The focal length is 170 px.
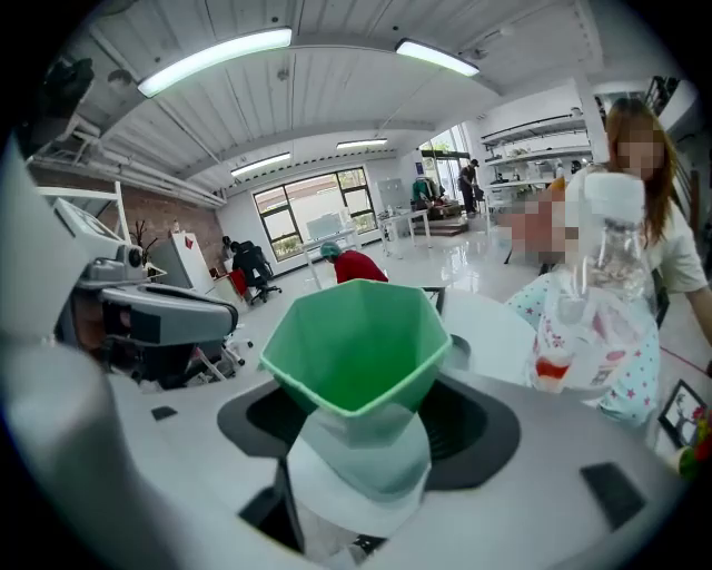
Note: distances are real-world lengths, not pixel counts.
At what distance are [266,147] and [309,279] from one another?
103.88 inches

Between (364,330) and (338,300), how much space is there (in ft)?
0.078

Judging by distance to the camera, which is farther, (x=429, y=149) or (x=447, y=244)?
(x=429, y=149)

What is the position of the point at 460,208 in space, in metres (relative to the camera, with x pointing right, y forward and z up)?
(2.958, 4.290, 2.198)

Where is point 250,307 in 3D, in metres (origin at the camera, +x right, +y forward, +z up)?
(-2.037, 2.827, -0.459)

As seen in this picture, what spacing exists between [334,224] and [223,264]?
10.062 ft

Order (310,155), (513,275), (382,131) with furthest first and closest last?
1. (310,155)
2. (382,131)
3. (513,275)

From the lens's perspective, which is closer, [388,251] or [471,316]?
[471,316]

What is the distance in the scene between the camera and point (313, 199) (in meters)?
4.368

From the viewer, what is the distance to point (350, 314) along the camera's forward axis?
9.5cm

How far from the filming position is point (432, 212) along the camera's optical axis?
4516mm

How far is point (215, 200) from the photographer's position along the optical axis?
2983mm

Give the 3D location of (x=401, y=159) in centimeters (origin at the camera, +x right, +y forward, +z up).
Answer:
(130.9, 452.5, 389.3)

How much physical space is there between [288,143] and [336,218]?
225.2 centimetres

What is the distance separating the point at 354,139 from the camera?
315.4 cm

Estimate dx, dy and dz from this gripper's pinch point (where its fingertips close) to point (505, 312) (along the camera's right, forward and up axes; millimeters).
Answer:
(295, 162, -4)

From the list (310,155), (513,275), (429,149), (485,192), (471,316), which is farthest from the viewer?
(429,149)

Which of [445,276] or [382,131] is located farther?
[382,131]

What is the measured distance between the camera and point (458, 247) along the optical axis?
267.1 cm

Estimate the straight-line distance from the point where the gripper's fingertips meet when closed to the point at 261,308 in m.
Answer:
3.066

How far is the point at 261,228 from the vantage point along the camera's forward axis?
13.359 ft

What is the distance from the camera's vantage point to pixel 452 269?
2025 millimetres

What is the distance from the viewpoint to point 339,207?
183.37 inches

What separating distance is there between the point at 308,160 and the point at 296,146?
39.16 inches

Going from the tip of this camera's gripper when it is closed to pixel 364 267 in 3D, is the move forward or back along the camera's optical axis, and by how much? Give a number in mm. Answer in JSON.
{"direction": "forward", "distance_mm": 1359}

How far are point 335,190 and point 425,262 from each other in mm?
3521

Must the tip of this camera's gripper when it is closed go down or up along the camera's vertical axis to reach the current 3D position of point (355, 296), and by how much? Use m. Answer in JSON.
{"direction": "up", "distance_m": 0.045}
